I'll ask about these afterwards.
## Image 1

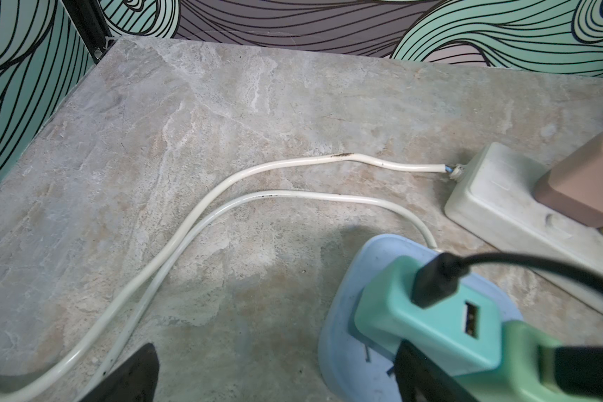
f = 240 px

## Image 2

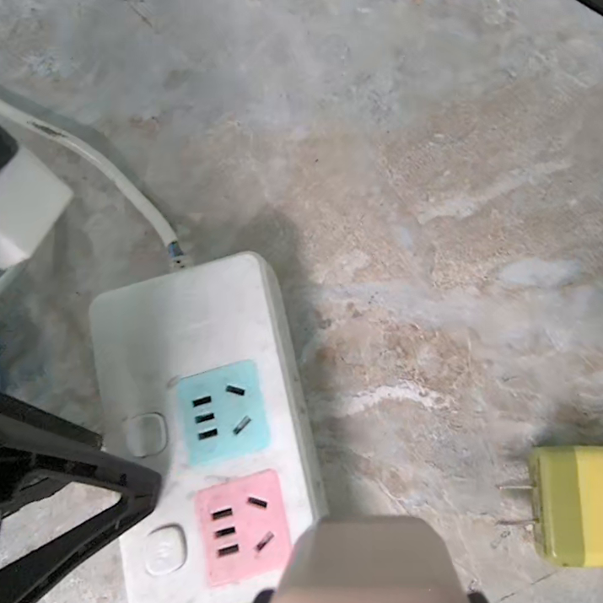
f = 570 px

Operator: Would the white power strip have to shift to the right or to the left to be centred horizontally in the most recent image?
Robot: Right
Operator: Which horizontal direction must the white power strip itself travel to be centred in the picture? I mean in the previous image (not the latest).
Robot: Left
